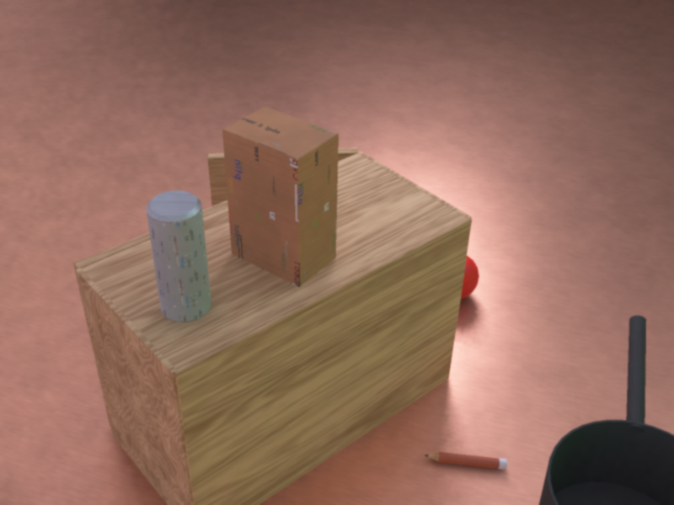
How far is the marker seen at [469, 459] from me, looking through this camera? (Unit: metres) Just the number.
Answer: 1.039
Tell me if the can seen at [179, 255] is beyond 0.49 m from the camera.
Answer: Yes.
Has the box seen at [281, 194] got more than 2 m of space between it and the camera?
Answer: No.
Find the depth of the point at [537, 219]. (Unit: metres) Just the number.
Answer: 1.504
